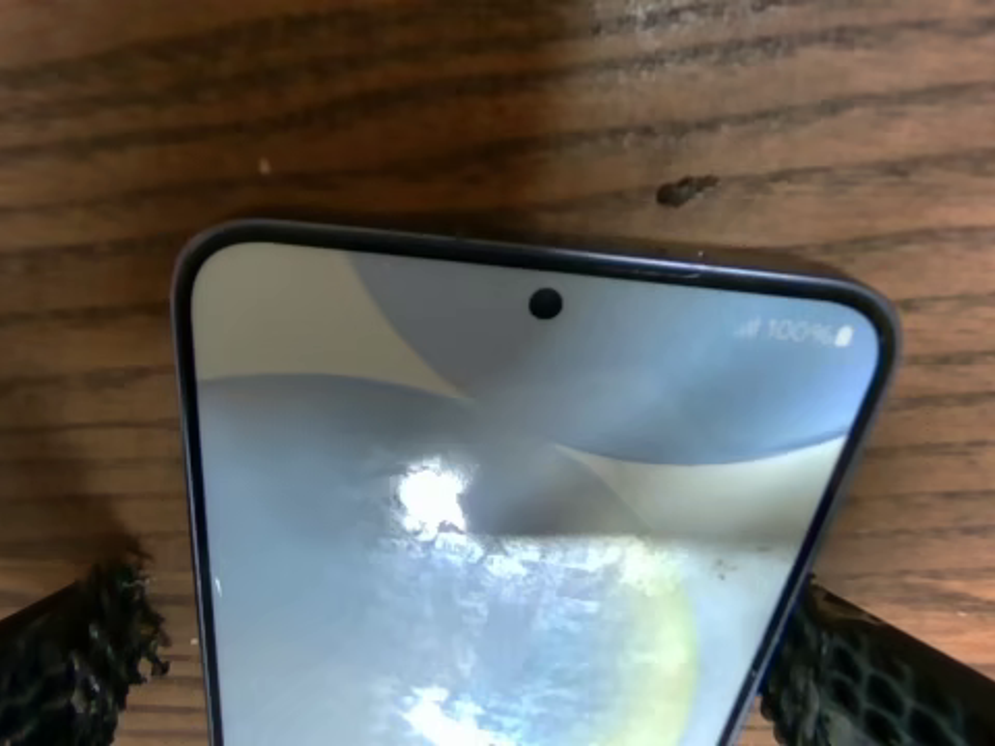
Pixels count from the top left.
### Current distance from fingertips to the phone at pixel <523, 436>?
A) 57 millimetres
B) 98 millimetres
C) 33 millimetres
C)

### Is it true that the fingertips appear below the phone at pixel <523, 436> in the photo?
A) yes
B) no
A)

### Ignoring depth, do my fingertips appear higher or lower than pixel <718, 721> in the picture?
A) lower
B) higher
B)

